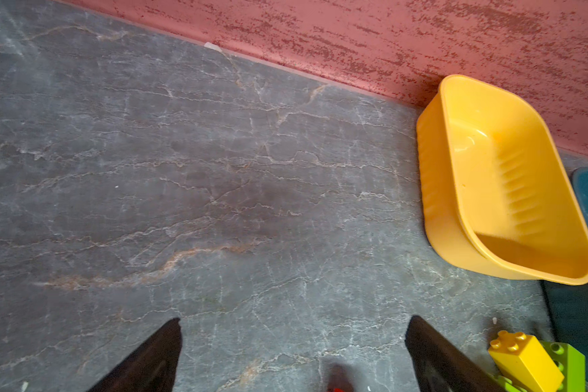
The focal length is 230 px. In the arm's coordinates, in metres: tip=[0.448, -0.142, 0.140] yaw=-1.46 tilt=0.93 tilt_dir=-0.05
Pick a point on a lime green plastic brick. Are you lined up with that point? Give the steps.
Lime green plastic brick: pixel (564, 354)
Where the gripper would land if lowered straight down: (261, 324)
Offset right in the image ~ 0.302 m
Offset up in the image ~ -0.027 m
Image right, in the arm's axes = (cos(yaw), sin(yaw)) = (cos(-1.46), sin(-1.46)) = (0.111, -0.994)
Image up, in the arm's axes = (-sin(yaw), cos(yaw)) = (0.994, 0.111)
Move = offset right * image right + offset up * image up = 0.302 * (0.111, -0.994) + (-0.027) * (0.994, 0.111) = (0.007, -0.303) m
Goal = tip + move = (0.448, -0.142) + (0.007, -0.303) = (0.455, -0.445) m
Length of the move = sqrt(0.007**2 + (-0.303)**2) = 0.303 m
Lined up (within 0.02 m)? 0.303 >= 0.02, so no
